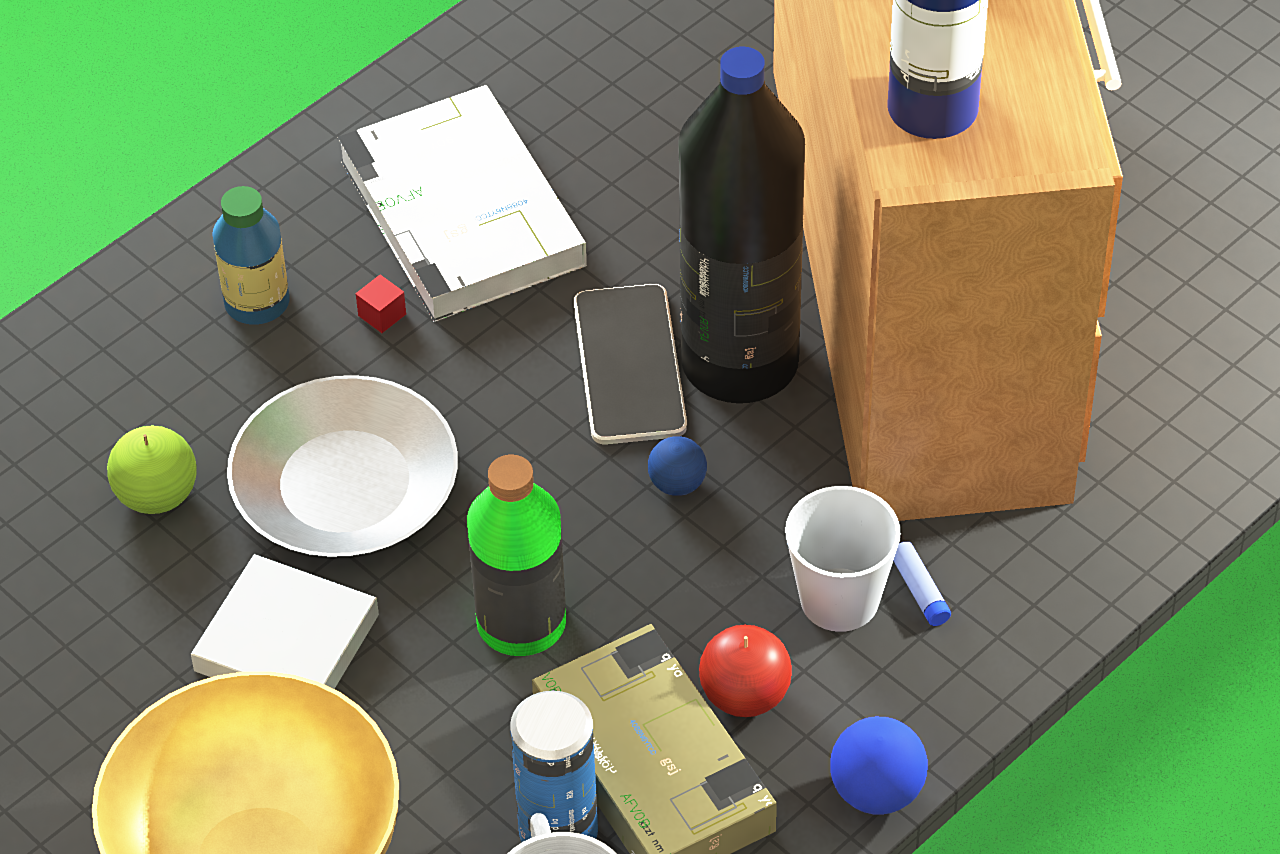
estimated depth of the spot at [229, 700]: 2.34 m
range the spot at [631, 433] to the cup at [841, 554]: 0.19 m
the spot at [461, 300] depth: 2.62 m
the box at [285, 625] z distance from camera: 2.42 m
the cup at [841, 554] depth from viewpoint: 2.46 m
